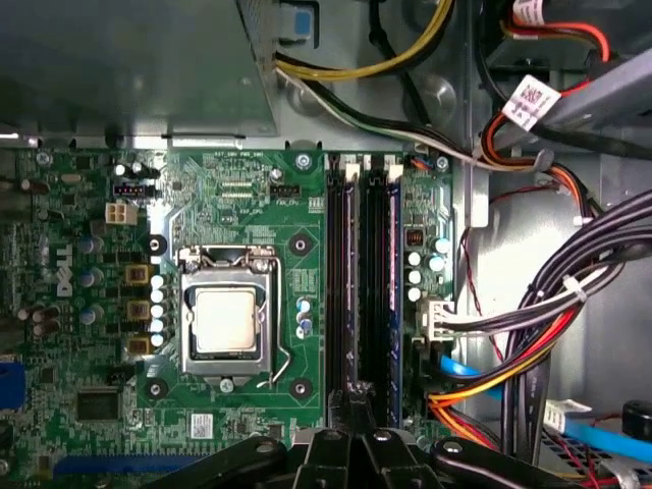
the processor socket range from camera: 20.3 cm
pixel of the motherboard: (235, 195)
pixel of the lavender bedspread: no lavender bedspread visible
